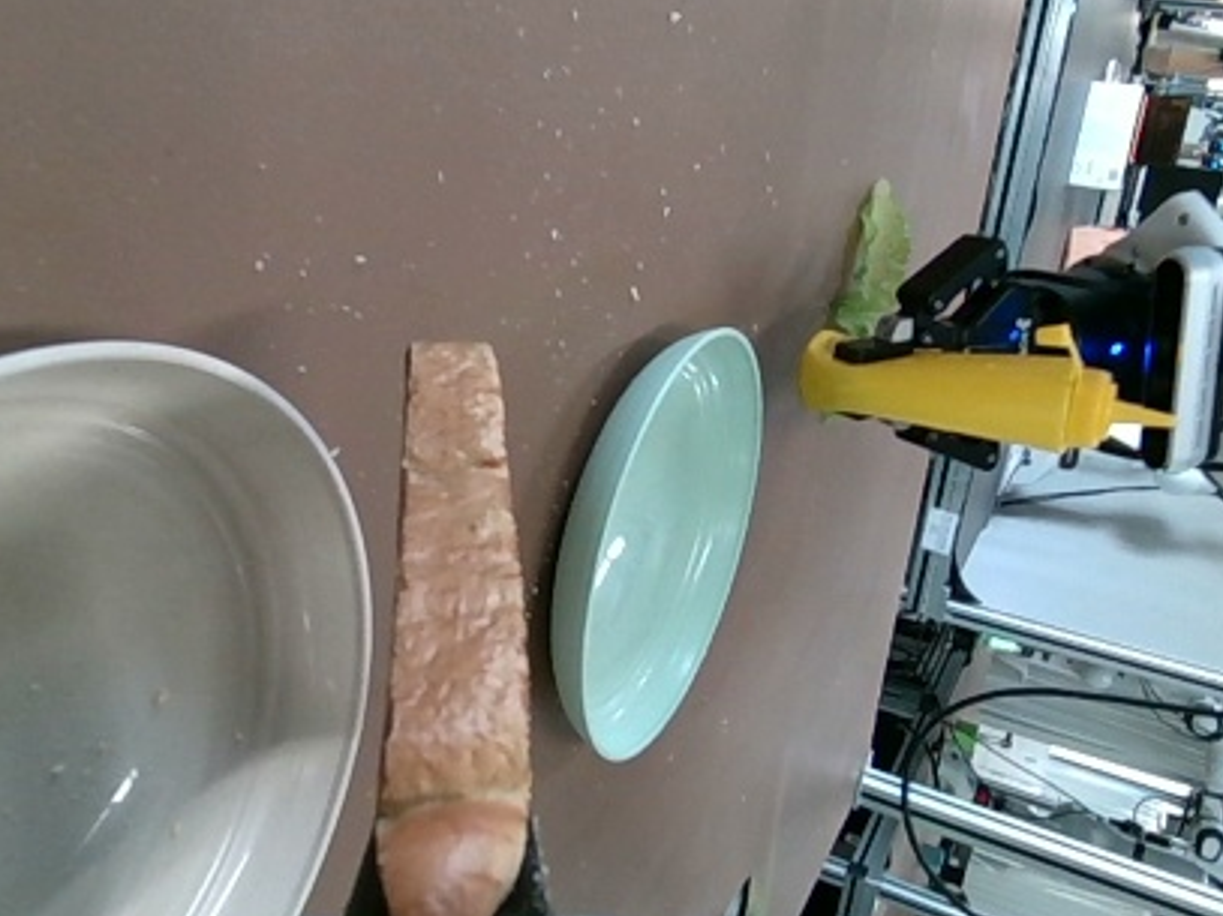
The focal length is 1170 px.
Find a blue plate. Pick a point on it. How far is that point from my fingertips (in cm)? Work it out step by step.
Where the fingertips would meet: at (456, 874), depth: about 16.4 cm
Blue plate: at (662, 503), depth: about 55.0 cm
Ahead = object depth - fingertip depth = 55.0 - 16.4 = 38.6 cm
Right of the fingertips: about 7.3 cm
Down from the fingertips: about -3.0 cm
Total distance = sqrt(ahead^2 + right^2 + down^2) = sqrt(38.6^2 + 7.3^2 + (-3.0)^2) = 39.4 cm
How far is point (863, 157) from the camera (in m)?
0.778
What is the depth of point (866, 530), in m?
1.148
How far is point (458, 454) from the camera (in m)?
0.173
